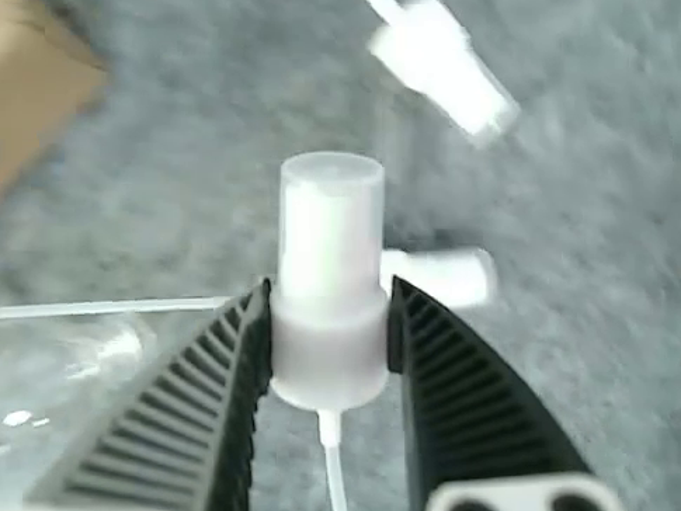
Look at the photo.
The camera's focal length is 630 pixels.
pixel x=365, y=435 depth (from camera) = 0.196 metres.
measured distance pixel x=435, y=201 to pixel x=365, y=435 = 0.075 metres.
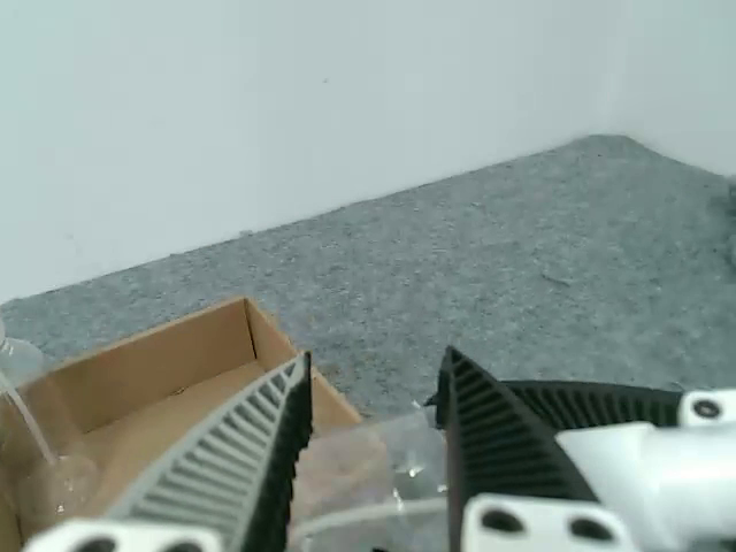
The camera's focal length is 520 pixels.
the pale wall near x=345, y=93 depth (from camera) = 0.550 metres.
measured distance the pale wall near x=345, y=93 to pixel x=93, y=71 = 0.236 metres.
